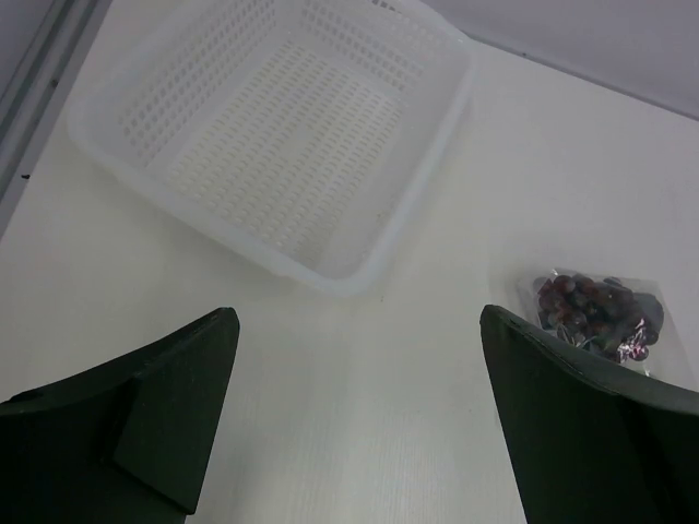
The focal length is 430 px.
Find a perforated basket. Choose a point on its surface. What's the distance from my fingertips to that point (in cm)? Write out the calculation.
Where the fingertips would meet: at (357, 317), depth: about 14.9 cm
Perforated basket: at (287, 124), depth: about 47.9 cm
Ahead = object depth - fingertip depth = 47.9 - 14.9 = 33.0 cm
Right of the fingertips: about -7.7 cm
Down from the fingertips: about -17.4 cm
Distance = sqrt(ahead^2 + right^2 + down^2) = sqrt(33.0^2 + (-7.7)^2 + (-17.4)^2) = 38.1 cm
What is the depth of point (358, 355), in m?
0.42
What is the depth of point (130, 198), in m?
0.41
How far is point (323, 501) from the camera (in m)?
0.37
